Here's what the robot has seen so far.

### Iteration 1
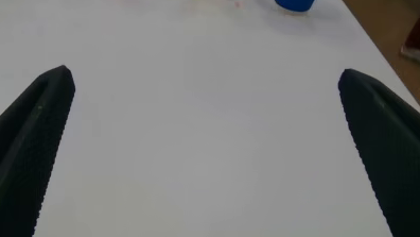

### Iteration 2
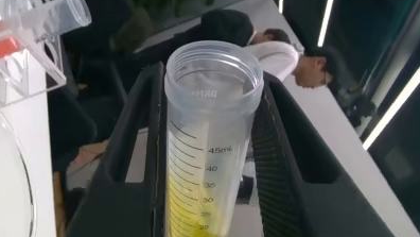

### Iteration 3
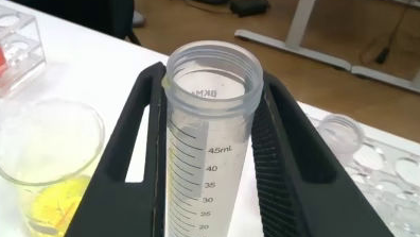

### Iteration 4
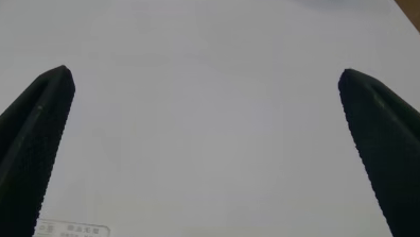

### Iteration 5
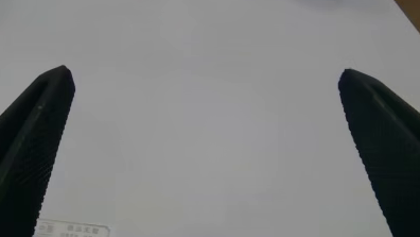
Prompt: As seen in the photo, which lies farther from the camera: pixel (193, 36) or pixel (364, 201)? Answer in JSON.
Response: {"value": "pixel (193, 36)"}

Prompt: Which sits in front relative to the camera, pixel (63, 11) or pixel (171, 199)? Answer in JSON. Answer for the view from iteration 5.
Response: {"value": "pixel (171, 199)"}

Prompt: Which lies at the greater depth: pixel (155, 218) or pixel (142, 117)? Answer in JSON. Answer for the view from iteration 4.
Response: {"value": "pixel (142, 117)"}

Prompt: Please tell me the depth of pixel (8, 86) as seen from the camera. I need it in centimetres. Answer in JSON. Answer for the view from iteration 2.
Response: {"value_cm": 34.8}

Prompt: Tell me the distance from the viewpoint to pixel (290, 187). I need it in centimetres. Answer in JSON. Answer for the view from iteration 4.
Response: {"value_cm": 26.9}

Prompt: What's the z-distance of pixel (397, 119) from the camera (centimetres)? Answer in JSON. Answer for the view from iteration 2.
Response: {"value_cm": 400.5}

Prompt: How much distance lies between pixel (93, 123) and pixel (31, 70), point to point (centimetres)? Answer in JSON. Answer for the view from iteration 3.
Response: {"value_cm": 23.0}

